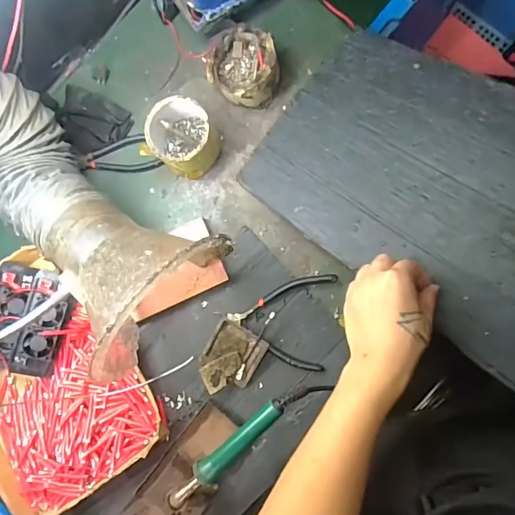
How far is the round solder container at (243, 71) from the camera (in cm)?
58.5
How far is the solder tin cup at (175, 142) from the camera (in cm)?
58.6
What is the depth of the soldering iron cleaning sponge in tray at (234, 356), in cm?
58.4
